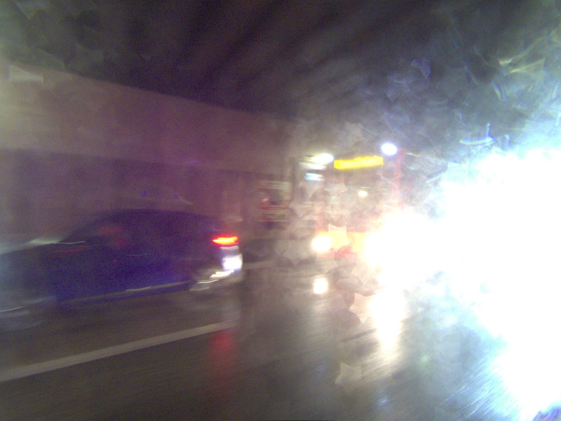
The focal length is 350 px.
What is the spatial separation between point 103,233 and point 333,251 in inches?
215

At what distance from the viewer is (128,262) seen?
504 cm

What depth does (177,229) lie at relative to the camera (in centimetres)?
561

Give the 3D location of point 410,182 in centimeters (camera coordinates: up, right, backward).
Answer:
(60, 286, -754)

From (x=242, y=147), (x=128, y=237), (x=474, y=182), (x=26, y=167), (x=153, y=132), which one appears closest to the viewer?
(x=128, y=237)

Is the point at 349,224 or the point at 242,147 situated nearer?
the point at 349,224

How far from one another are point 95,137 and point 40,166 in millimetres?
1492

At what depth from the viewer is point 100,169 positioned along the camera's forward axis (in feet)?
32.4

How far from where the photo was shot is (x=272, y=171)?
13105 millimetres

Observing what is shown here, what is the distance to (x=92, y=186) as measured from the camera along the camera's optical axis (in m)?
9.75

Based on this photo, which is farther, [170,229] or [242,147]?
[242,147]

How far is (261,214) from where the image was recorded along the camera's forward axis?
12.9 metres

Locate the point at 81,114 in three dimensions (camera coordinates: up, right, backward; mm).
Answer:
(2462, -5299, -9543)

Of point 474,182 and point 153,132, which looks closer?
point 474,182

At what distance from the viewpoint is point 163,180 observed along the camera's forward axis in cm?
1088

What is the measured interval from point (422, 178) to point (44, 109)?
954 cm

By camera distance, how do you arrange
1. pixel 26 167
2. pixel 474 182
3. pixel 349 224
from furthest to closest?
pixel 474 182 → pixel 26 167 → pixel 349 224

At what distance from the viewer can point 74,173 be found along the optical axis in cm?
949

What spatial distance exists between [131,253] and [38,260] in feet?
3.46

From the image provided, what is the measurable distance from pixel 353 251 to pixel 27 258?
6.21m

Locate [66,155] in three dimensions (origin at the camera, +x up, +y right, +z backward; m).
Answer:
(1.39, -5.59, -9.37)

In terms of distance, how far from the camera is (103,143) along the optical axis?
32.4ft

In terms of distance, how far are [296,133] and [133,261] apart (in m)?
9.78
